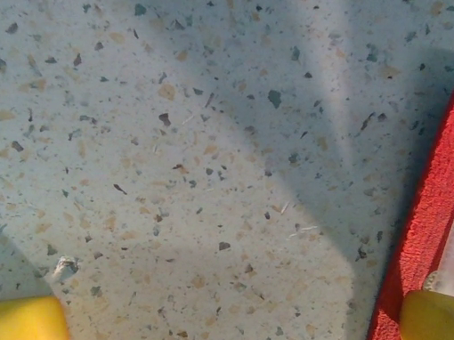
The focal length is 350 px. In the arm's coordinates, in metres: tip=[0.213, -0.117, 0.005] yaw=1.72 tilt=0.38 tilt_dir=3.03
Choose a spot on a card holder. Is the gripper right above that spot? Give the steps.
Card holder: pixel (432, 209)
Going straight down, the gripper lands at: (227, 308)
Offset right in the image ≈ 0.052 m
Offset up in the image ≈ 0.028 m
Image right, in the arm's axes = (cos(yaw), sin(yaw)) = (cos(1.72), sin(1.72)) = (-0.149, 0.989)
Image up, in the arm's axes = (-sin(yaw), cos(yaw)) = (-0.989, -0.149)
Move = offset right · image right + offset up · image up = 0.052 · (-0.149, 0.989) + 0.028 · (-0.989, -0.149) = (-0.035, 0.047) m
New position = tip + move = (0.213, -0.117) + (-0.035, 0.047) = (0.178, -0.070) m
Length of the move = √((-0.035)² + 0.047²) = 0.059 m
Lined up (within 0.02 m)? 0.059 ≥ 0.02, so no
